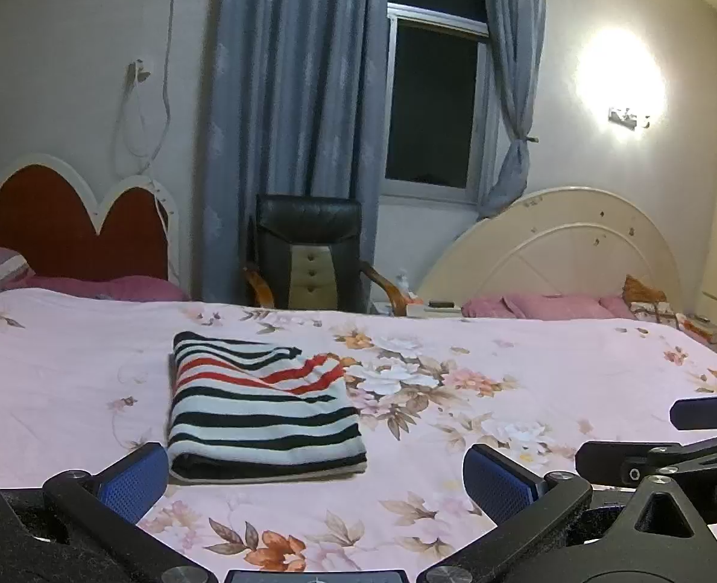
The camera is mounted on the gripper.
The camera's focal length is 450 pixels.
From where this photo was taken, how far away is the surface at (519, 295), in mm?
2289 mm
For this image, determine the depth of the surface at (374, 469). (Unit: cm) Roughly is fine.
46 cm
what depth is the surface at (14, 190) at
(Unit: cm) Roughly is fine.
164 cm
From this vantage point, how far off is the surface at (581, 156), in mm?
2195 mm
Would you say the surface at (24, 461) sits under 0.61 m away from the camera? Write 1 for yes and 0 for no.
1
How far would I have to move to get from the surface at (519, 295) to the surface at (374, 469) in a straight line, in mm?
2014 mm
